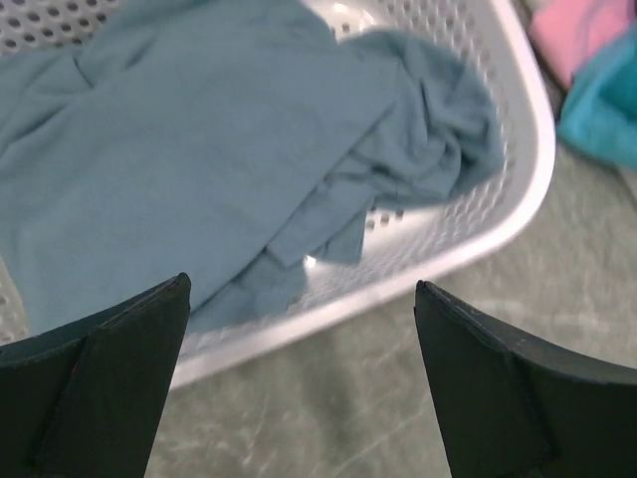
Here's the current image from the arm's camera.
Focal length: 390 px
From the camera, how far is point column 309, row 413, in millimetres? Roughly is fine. 263 millimeters
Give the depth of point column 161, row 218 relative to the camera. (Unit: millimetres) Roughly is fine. 238 millimeters
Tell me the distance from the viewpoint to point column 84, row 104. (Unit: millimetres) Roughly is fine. 231 millimeters
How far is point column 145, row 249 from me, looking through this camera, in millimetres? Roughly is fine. 235 millimeters
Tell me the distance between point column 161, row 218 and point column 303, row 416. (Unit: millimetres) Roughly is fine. 159 millimeters
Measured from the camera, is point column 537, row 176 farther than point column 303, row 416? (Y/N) N
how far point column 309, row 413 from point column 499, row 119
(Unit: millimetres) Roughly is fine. 225 millimeters
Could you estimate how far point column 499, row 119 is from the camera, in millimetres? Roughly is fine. 236 millimeters
